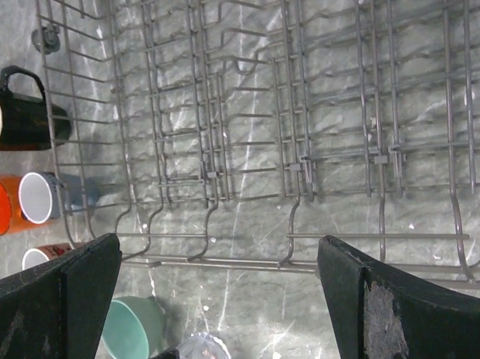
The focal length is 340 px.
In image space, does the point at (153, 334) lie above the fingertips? no
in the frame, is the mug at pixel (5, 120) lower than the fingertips no
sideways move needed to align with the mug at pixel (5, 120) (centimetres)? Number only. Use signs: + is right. -28.5
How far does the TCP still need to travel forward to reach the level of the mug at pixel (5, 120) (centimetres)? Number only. 26.2
